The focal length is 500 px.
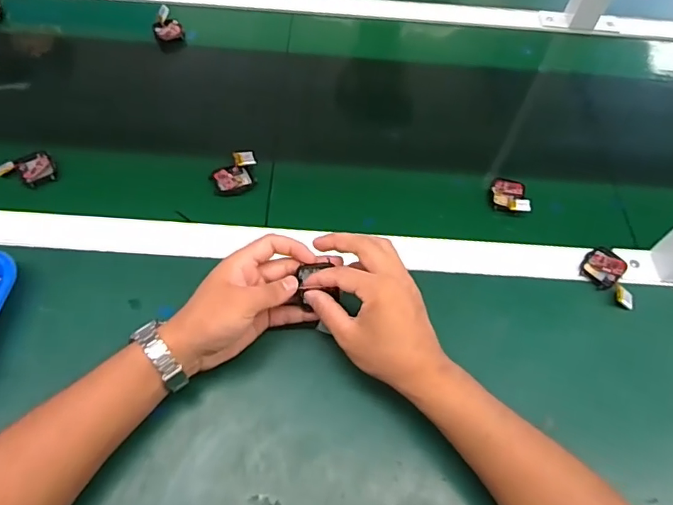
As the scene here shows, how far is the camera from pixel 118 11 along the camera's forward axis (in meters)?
1.104

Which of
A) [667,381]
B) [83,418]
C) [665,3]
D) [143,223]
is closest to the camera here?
[83,418]

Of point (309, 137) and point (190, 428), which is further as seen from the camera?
point (309, 137)

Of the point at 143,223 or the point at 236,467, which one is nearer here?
the point at 236,467

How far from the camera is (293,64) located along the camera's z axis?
4.041 feet

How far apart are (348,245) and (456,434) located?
17.1cm

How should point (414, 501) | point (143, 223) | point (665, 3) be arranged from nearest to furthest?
point (414, 501) < point (143, 223) < point (665, 3)

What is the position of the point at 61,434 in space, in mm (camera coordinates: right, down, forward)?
(-196, 129, 353)

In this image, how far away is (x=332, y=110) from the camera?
1.250m

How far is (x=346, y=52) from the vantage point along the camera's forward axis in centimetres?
120.7

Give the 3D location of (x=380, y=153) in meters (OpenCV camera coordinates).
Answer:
(0.111, -0.252, 1.274)

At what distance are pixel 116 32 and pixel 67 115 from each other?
0.745 feet

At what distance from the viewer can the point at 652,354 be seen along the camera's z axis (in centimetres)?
49.2

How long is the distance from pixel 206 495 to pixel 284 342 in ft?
0.454

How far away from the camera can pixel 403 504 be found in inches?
15.72

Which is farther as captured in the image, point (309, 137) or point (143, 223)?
point (309, 137)

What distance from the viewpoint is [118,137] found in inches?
48.42

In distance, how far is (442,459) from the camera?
417mm

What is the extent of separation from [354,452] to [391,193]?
1.104 feet

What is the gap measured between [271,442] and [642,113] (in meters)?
0.721

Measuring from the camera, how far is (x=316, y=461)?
1.351ft

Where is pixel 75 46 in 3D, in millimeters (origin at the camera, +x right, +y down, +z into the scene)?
(-617, -486, 1173)

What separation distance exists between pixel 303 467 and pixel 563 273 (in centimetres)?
32.2
